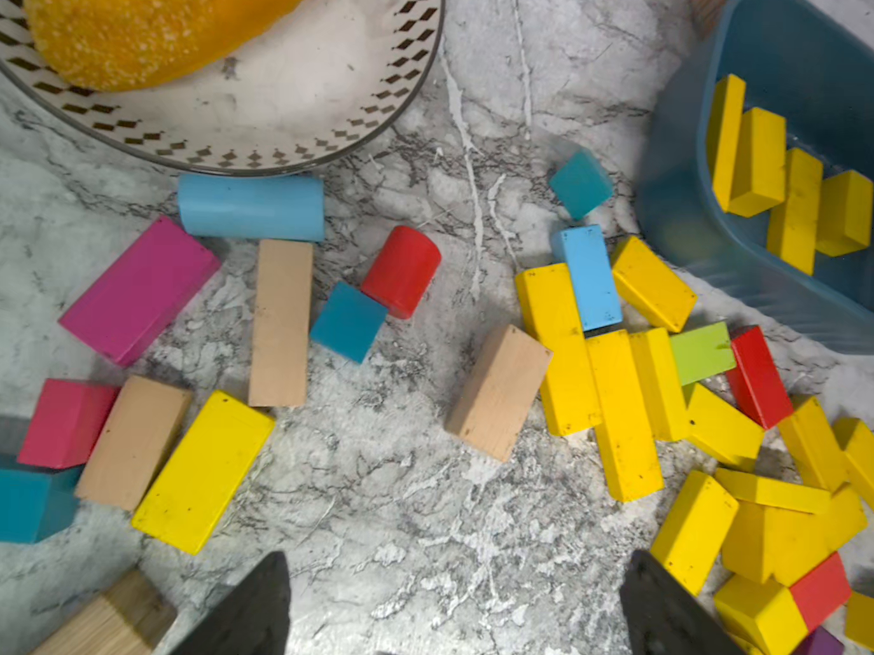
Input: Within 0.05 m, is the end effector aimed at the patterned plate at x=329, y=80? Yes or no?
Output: No
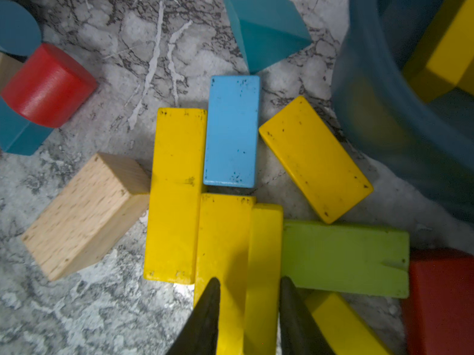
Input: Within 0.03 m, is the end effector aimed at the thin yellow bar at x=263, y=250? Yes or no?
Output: Yes
